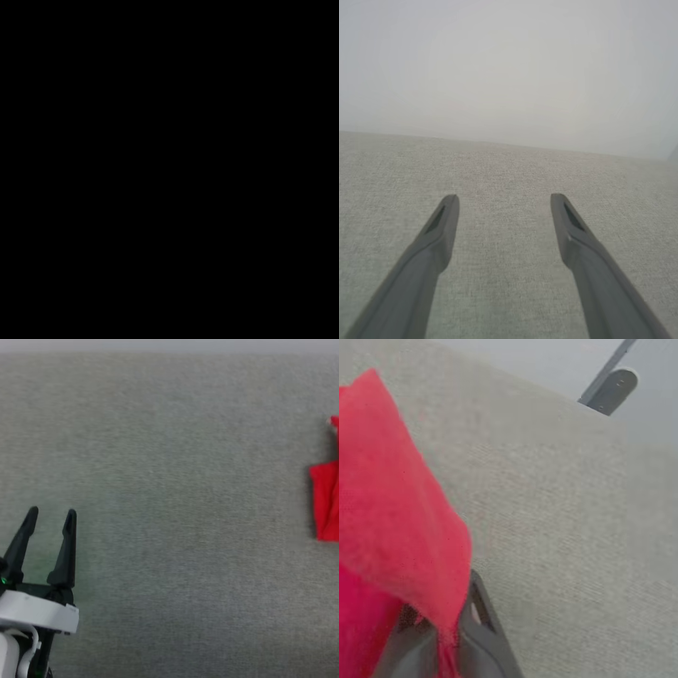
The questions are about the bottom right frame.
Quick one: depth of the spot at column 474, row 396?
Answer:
11.1 in.
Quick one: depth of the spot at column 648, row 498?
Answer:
11.9 in.
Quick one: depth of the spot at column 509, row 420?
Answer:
11.2 in.
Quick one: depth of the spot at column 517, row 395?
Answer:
11.8 in.
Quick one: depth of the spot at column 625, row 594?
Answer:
10.0 in.
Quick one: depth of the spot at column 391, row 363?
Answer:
10.4 in.
